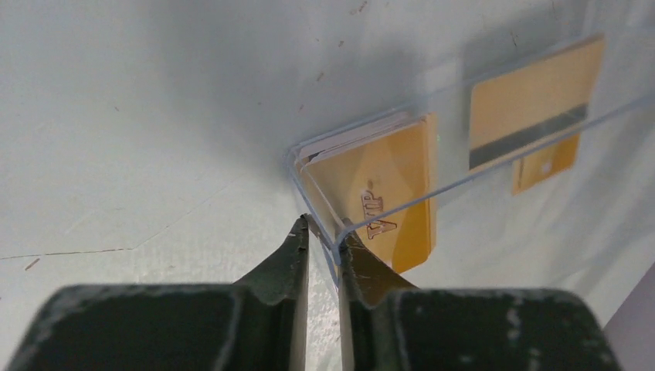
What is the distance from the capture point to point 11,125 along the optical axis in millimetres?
99

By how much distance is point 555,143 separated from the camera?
0.736 feet

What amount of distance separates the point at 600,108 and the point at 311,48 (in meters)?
0.23

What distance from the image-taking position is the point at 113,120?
110 millimetres

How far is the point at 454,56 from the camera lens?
0.525ft

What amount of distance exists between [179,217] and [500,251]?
250 millimetres

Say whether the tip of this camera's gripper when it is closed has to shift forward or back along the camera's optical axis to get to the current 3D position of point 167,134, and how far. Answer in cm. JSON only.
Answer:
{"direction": "back", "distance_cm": 2.9}

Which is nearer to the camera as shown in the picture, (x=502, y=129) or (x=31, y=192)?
(x=31, y=192)

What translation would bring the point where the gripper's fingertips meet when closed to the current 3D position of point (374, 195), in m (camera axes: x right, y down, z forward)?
(0.023, -0.015, 0.011)

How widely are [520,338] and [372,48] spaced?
13.0 cm

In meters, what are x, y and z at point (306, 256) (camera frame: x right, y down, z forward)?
(-0.007, 0.021, 0.101)

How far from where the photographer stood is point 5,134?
0.10 metres

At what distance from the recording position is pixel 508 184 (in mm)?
233

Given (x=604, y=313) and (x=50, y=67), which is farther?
(x=604, y=313)

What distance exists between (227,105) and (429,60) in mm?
95

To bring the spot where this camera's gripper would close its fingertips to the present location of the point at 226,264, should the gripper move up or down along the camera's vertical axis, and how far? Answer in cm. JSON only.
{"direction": "down", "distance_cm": 1.9}

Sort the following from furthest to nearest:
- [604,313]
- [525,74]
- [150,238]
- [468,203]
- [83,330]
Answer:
[604,313]
[468,203]
[525,74]
[150,238]
[83,330]

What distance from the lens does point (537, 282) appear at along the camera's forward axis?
34.4 cm

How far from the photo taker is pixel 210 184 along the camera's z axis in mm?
136

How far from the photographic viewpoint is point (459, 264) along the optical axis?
25.5cm

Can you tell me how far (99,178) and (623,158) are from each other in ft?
1.29

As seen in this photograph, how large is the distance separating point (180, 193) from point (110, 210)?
2.5 centimetres

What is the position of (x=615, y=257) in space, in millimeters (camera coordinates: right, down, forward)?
(367, 92, 422)

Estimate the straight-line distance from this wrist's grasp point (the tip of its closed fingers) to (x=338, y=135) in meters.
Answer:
0.04

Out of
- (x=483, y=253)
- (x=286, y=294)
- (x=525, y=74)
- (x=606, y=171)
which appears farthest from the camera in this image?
(x=606, y=171)

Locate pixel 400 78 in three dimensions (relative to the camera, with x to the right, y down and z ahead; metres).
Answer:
(0.032, -0.049, 0.152)

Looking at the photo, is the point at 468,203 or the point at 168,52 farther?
the point at 468,203
